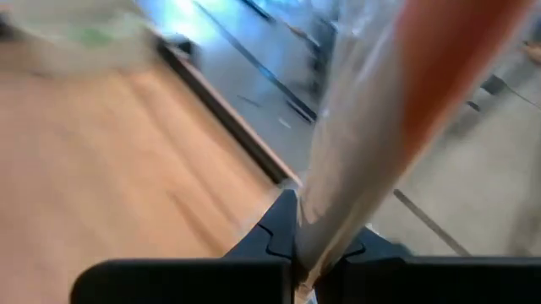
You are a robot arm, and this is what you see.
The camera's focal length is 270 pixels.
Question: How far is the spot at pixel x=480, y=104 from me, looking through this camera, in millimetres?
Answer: Roughly 2784 mm

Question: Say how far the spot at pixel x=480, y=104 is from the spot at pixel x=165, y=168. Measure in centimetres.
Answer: Roughly 333.3 cm

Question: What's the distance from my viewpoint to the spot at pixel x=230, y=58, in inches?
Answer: Roughly 88.4 in

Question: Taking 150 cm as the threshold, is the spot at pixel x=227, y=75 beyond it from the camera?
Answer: Yes

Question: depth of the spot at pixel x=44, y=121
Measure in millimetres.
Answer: Roughly 375 mm

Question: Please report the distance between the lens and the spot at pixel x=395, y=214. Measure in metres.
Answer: Roughly 1.665 m

